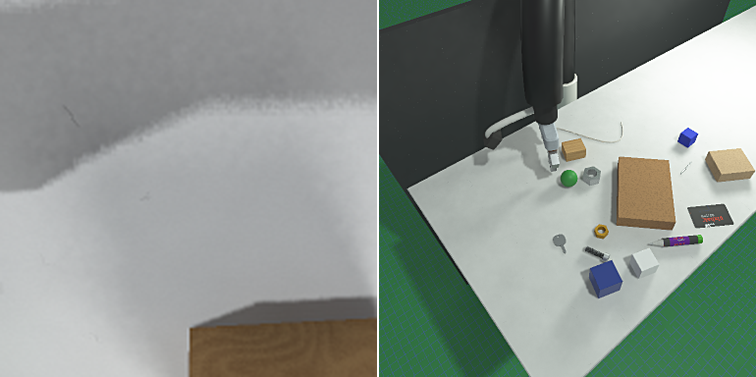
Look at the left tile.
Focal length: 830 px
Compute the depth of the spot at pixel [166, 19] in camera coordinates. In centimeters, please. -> Around 12.1 centimeters.
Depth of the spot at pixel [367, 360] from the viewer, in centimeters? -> Around 16.7 centimeters.
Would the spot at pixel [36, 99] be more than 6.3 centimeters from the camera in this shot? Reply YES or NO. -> YES.
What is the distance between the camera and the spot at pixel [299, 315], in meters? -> Around 0.174 meters.
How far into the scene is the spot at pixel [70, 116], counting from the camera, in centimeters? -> Around 13.5 centimeters.
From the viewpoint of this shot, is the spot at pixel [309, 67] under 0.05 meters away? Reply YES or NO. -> NO.
